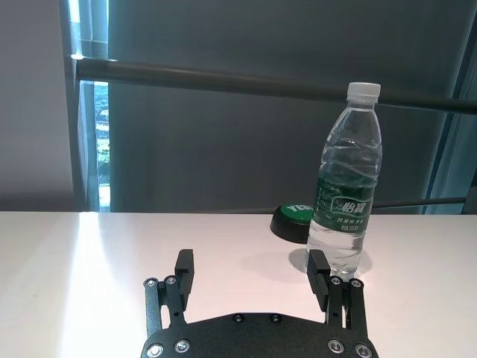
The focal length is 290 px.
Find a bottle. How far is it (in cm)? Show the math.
Position in the image: (350, 167)
Opposite edges: (319, 173), (374, 185)
Span in the image = √((374 − 319)² + (185 − 173)²) = 56 px
Physical span ≈ 5.8 cm
Distance from the camera = focal length × physical span / span in the image = 290 × 5.8 / 56 = 30.0 cm
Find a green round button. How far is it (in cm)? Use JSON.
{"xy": [297, 212], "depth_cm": 44.7}
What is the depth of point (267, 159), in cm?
105.7
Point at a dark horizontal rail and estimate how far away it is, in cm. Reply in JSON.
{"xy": [90, 68], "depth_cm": 57.2}
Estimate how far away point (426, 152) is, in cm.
129.2
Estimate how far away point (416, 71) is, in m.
1.142
